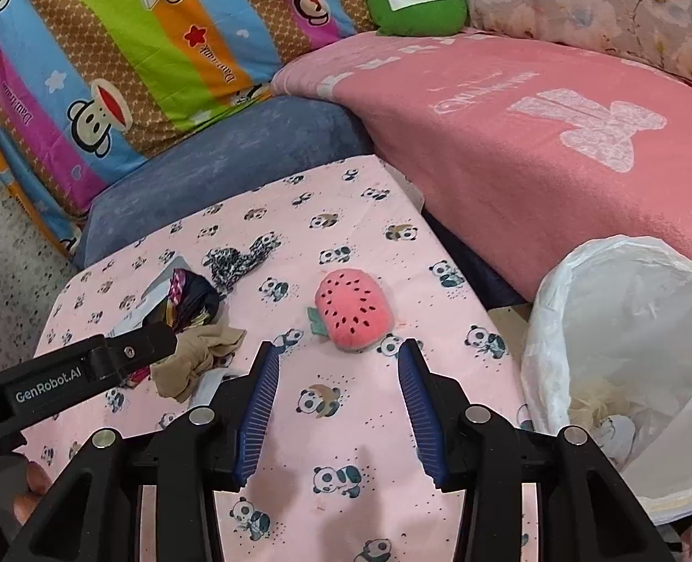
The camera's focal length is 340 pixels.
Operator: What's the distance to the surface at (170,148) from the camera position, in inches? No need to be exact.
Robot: 35 inches.
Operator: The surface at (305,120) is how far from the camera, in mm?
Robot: 724 millimetres.
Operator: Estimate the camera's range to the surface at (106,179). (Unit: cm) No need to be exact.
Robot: 79 centimetres.
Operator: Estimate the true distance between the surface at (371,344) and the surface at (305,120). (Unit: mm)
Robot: 628 millimetres.
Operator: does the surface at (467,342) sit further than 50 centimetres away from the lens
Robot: No.
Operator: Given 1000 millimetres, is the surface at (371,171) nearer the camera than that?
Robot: Yes.
